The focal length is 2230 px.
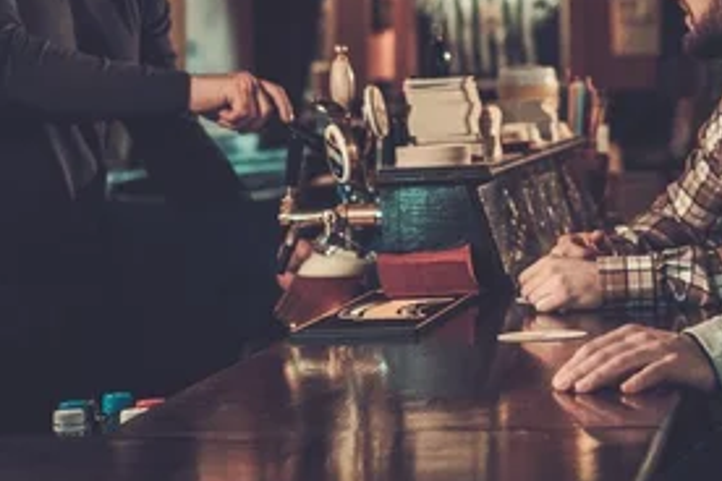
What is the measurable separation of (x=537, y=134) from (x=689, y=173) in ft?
2.07

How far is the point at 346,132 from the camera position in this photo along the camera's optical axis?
12.2 ft

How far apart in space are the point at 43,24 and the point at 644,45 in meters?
11.6

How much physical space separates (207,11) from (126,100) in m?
6.52

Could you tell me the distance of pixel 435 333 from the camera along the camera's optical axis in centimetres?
323

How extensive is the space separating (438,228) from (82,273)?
2.14 ft

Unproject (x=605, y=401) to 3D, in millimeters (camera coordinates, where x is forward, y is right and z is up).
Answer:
(2419, 266, -175)

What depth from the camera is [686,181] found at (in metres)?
4.22

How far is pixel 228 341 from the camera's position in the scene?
480cm

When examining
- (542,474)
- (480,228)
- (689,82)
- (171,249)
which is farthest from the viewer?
(689,82)

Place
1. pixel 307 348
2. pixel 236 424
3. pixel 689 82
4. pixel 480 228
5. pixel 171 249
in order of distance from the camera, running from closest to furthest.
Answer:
pixel 236 424 < pixel 307 348 < pixel 480 228 < pixel 171 249 < pixel 689 82

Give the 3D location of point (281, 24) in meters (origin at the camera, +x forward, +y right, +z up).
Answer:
(10.58, -0.38, 1.02)

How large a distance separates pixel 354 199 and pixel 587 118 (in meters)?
2.06

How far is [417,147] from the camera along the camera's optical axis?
383 centimetres

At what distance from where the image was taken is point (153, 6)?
12.7ft

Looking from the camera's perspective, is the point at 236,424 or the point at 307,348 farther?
the point at 307,348

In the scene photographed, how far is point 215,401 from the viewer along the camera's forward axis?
8.33 ft

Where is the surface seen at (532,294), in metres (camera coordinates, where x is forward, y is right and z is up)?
(3.49, 0.27, -0.08)

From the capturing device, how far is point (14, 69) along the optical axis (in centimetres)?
327

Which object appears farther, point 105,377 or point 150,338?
point 150,338

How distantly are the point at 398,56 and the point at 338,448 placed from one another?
1349cm

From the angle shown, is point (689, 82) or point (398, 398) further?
point (689, 82)

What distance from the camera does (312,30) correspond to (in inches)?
421
